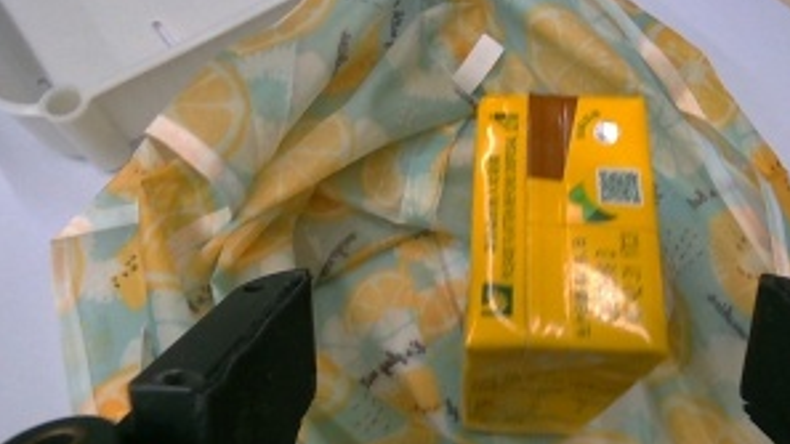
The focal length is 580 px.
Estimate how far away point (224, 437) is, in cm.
6.7
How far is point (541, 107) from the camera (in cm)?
13.6
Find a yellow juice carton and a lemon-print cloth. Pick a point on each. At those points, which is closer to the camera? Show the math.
Yellow juice carton: pixel (567, 269), depth: about 11.9 cm
Lemon-print cloth: pixel (349, 206), depth: about 22.7 cm
Depths: 11.9 < 22.7
Closer: yellow juice carton
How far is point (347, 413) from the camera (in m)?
0.18
